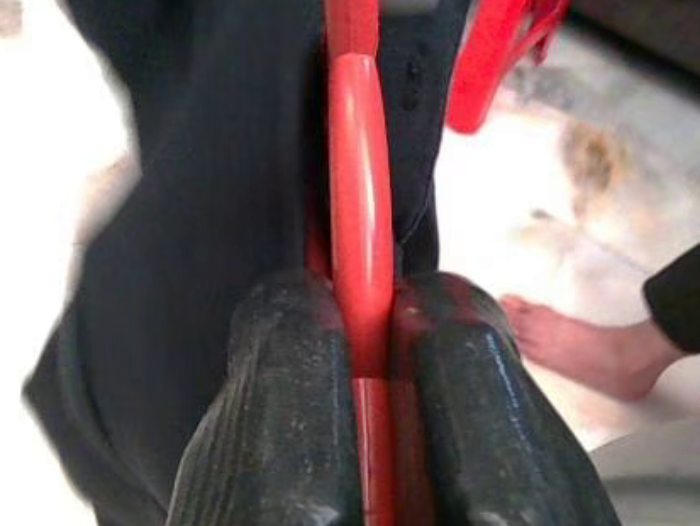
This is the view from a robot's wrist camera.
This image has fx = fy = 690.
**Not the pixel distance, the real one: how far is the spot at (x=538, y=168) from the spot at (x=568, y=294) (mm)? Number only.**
238

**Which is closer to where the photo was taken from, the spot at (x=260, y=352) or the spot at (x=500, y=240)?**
spot at (x=260, y=352)

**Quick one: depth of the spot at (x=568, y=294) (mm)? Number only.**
1012

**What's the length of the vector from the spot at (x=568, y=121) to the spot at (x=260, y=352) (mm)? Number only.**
1252

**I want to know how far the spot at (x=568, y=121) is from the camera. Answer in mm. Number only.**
1228

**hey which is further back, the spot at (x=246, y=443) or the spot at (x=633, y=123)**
spot at (x=633, y=123)

